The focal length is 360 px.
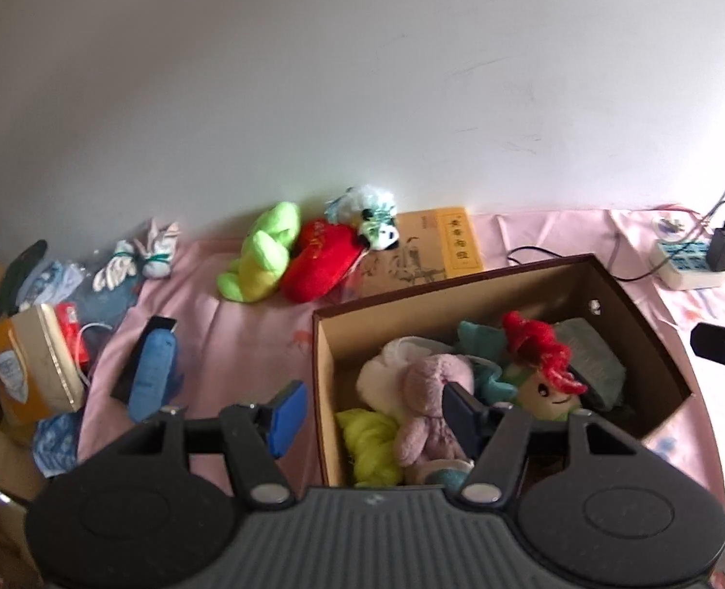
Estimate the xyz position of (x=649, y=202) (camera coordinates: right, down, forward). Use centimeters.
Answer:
(58.4, -19.3, 54.6)

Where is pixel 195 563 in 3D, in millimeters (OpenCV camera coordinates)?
(-26, 41, 39)

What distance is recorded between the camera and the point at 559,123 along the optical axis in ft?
1.57

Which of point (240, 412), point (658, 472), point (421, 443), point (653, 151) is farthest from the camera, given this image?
point (653, 151)

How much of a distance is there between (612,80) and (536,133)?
179 mm

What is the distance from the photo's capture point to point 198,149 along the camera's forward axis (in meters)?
0.55

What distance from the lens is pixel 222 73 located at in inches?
17.91

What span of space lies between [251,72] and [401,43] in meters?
0.23

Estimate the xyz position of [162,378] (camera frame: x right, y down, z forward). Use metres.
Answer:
(-0.283, 0.117, 0.443)

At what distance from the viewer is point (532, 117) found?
1.574 feet

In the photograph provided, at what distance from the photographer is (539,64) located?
0.42m

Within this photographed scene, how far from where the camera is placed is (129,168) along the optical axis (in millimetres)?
564

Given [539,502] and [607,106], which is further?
[607,106]

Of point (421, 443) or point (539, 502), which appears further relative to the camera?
point (421, 443)

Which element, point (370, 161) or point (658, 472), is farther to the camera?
point (370, 161)

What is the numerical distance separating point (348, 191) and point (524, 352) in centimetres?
37.8

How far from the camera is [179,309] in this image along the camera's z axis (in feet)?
1.82

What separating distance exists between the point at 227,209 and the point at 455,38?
19.28 inches

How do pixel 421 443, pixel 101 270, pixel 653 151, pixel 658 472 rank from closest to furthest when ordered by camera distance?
pixel 658 472 < pixel 421 443 < pixel 653 151 < pixel 101 270

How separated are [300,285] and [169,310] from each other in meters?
0.26

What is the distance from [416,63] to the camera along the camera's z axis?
44.3 cm

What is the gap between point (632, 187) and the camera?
532mm

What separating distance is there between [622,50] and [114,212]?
101.1 centimetres
